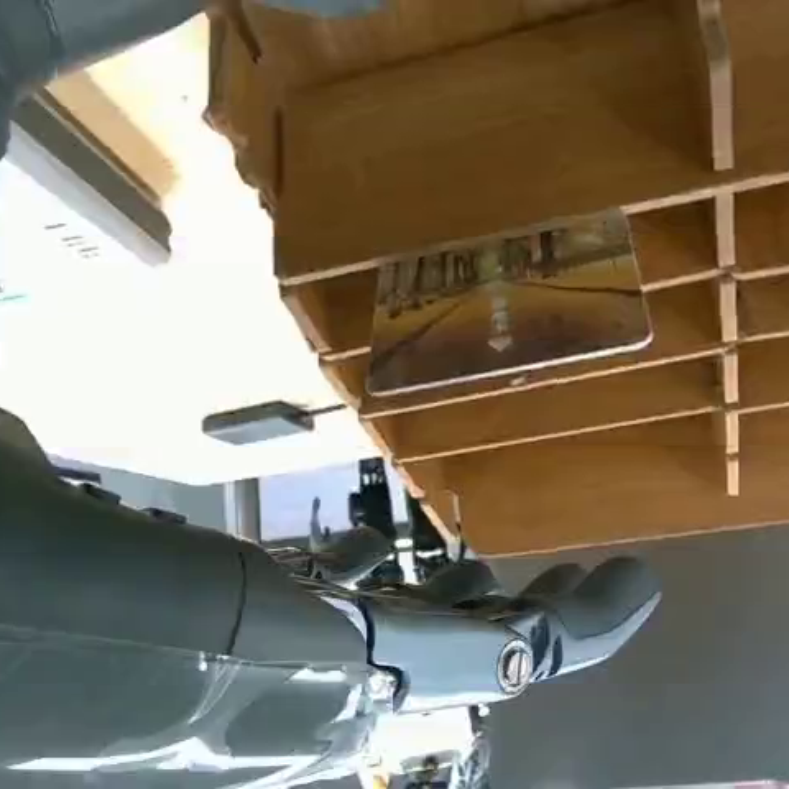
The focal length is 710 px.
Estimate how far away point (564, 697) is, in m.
0.345
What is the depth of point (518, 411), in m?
0.214
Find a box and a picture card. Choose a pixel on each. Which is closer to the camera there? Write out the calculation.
Box: at (788, 446), depth ≈ 24.1 cm
Picture card: at (505, 299), depth ≈ 14.0 cm
Comparison: 14.0 < 24.1
Answer: picture card
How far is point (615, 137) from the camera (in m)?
0.149
